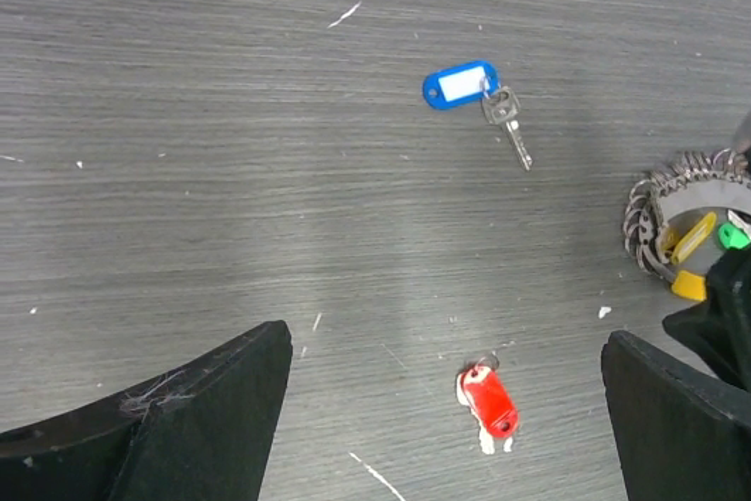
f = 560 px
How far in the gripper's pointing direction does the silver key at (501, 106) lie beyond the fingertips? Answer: 21.6 centimeters
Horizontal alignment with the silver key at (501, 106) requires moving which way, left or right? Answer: right
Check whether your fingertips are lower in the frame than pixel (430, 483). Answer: no
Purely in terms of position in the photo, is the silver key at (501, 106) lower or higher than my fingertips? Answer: higher
